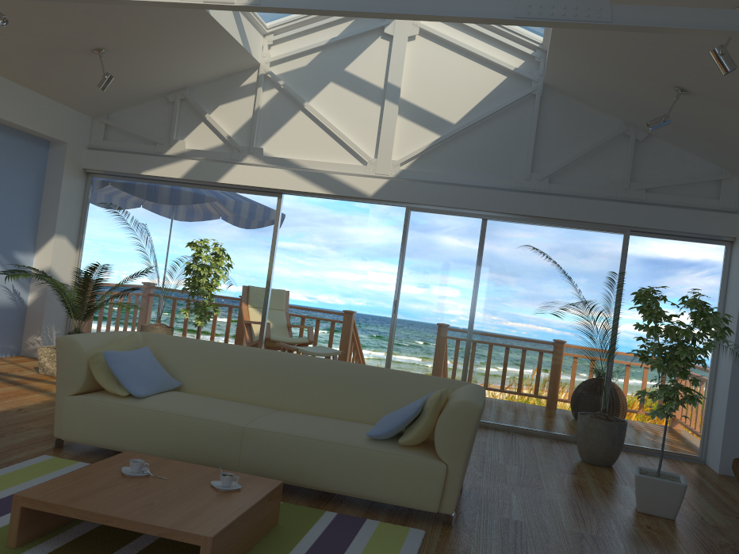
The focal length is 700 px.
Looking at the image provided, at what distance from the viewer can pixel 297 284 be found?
13.4 m

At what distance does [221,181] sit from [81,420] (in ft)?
12.0

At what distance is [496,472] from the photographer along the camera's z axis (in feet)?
15.9

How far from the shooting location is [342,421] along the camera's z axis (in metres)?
4.10

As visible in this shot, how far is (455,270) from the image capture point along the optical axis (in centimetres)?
667

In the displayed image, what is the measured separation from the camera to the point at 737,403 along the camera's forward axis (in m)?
5.82

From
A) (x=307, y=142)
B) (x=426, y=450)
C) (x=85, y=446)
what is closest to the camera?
(x=426, y=450)

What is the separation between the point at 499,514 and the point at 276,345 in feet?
15.7

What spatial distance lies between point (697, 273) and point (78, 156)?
6171 millimetres

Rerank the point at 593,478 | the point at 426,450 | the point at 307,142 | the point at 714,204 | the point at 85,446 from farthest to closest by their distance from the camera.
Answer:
the point at 307,142, the point at 714,204, the point at 593,478, the point at 85,446, the point at 426,450

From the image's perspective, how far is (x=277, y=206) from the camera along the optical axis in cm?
708

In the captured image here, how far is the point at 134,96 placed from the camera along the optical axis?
7167 mm

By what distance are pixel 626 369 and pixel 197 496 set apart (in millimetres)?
4660

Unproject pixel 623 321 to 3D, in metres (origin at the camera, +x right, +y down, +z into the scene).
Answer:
(2.31, 0.40, 6.42)

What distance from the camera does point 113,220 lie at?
7.44m

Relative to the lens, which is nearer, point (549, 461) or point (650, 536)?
point (650, 536)

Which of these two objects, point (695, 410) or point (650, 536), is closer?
point (650, 536)

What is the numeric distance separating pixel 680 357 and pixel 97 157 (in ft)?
19.5

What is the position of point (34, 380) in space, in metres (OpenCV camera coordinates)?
(-2.83, 0.87, 5.92)

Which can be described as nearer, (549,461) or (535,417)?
(549,461)

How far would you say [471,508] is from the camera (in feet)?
12.9

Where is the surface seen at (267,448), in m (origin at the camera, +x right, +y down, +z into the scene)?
(-0.53, 0.90, 3.68)

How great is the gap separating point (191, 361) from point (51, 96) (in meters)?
3.69
